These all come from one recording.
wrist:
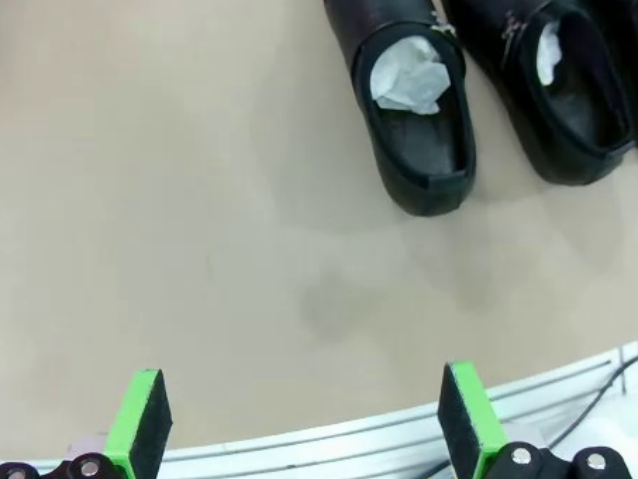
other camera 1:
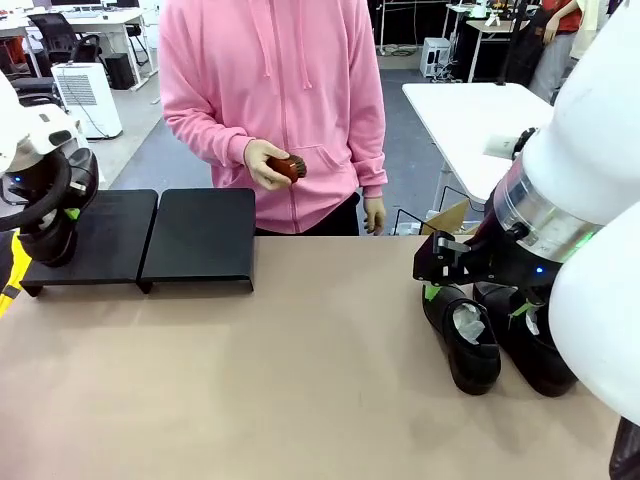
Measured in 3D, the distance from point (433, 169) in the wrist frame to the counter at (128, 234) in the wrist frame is 10.3 in.
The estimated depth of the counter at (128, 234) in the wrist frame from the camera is 16.8 in.
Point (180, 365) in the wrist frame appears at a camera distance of 16.8 in.
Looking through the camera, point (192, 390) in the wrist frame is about 16.8 in away.
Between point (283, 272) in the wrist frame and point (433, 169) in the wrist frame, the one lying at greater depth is point (283, 272) in the wrist frame.
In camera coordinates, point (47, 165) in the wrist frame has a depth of 17.0 in.
